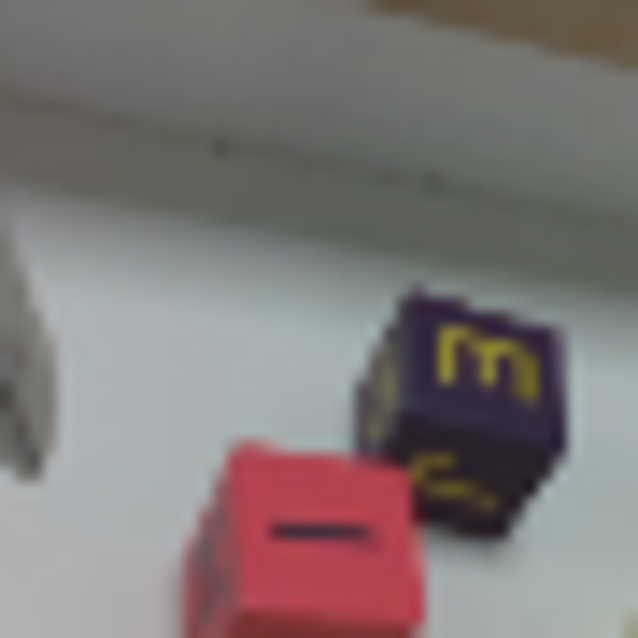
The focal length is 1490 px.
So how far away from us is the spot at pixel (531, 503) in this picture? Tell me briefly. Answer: Looks like 30.9 centimetres.
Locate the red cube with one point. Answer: (304, 588)
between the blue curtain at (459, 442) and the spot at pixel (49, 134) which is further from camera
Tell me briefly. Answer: I can't tell, because I don't see any blue curtain.
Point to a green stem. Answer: I can't spot any green stem.
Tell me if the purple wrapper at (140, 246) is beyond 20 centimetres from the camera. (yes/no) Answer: I don't see any purple wrapper in this image.
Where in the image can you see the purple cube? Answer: (474, 404)
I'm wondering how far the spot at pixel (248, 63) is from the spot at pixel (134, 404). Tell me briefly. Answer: approx 9.1 centimetres
